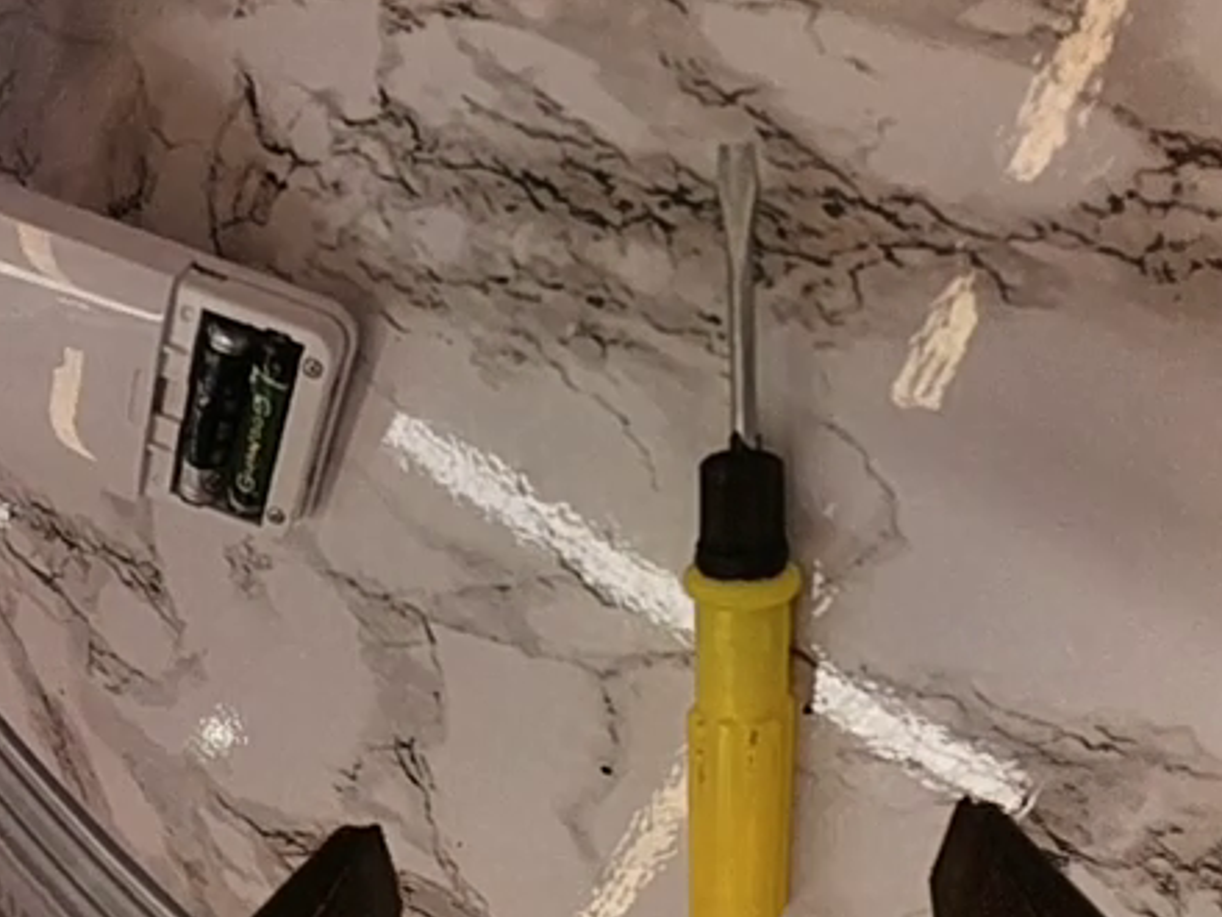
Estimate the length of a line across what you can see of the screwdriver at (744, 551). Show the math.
Real size ≈ 1.4 cm
Edges: (698, 551), (787, 551)
Size in pixels = 787 − 698 = 89 px
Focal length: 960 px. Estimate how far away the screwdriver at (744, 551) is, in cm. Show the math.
Distance from the camera = focal length × real size ÷ size in pixels = 960 × 1.4 ÷ 89 = 15.1 cm
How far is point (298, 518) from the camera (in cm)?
20.0
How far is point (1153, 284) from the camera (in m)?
0.132
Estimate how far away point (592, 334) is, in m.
0.169
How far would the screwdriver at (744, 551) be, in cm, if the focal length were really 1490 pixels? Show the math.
Distance from the camera = focal length × real size ÷ size in pixels = 1490 × 1.4 ÷ 89 = 23.4 cm
